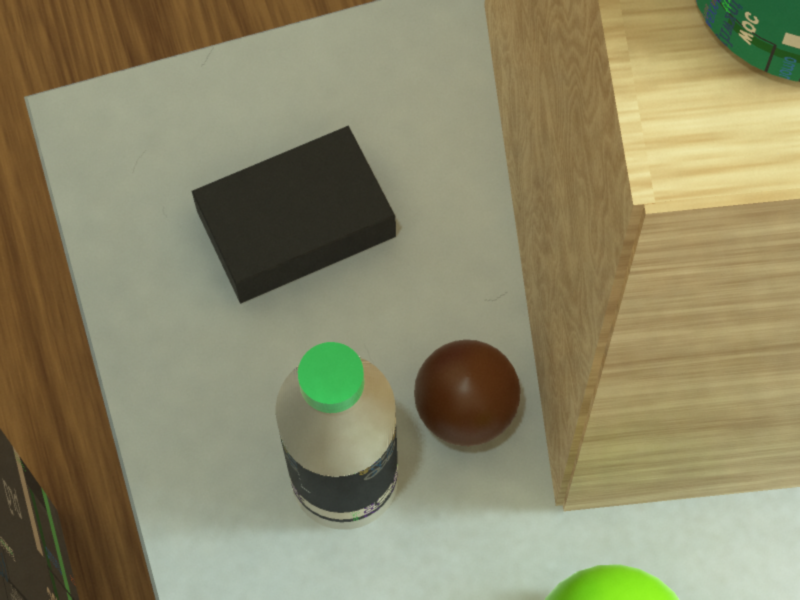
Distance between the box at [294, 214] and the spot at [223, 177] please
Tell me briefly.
~4.7 cm
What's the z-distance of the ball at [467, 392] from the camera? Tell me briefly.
The camera is 91.3 cm from the ball at [467, 392].
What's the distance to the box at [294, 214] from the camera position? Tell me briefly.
Looks like 98.2 cm.
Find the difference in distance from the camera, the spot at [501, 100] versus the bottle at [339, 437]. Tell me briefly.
Just about 19.6 cm.
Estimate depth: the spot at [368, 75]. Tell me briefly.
104.9 cm or so.
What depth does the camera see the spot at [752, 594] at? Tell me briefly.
Roughly 92.7 cm.
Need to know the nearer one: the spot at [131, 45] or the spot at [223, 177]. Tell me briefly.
The spot at [223, 177] is closer.
